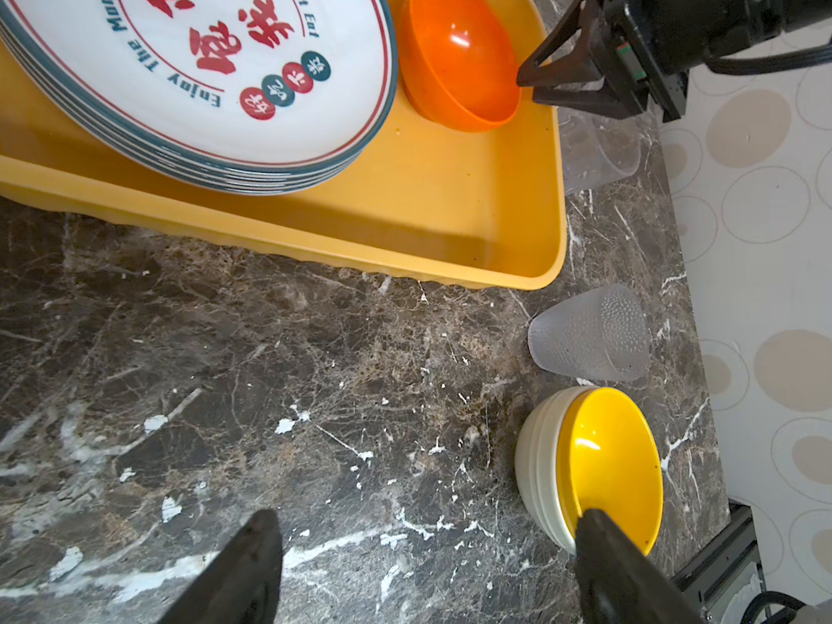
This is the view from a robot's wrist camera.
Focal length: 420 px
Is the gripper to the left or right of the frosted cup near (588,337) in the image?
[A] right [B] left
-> B
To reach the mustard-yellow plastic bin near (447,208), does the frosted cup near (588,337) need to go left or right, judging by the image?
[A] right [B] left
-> B
